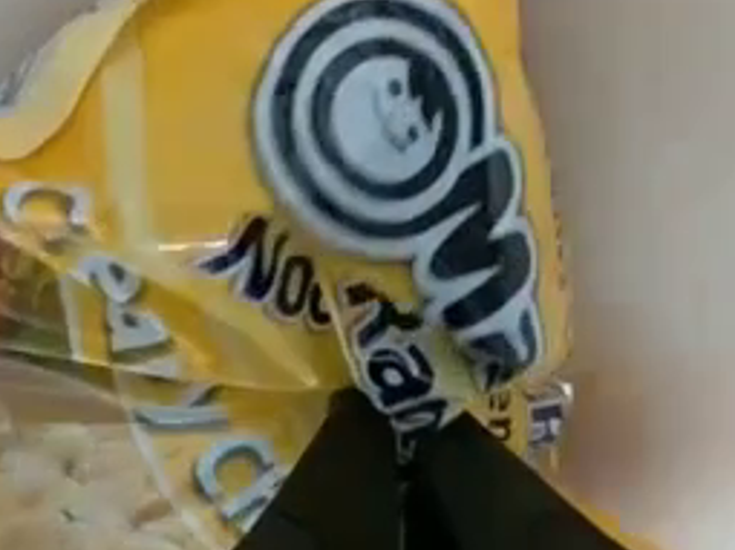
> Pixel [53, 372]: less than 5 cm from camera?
no
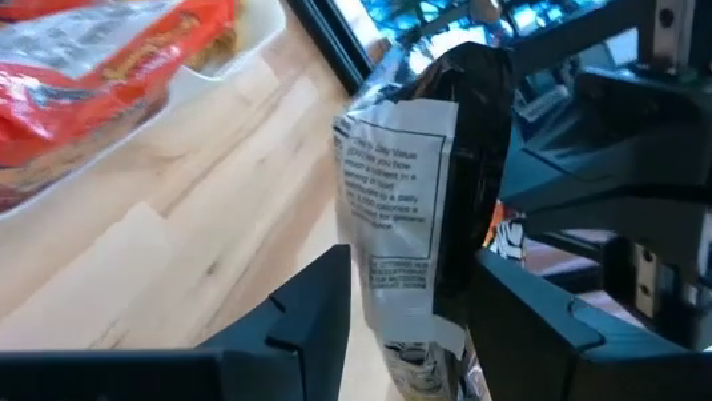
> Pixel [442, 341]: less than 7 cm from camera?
no
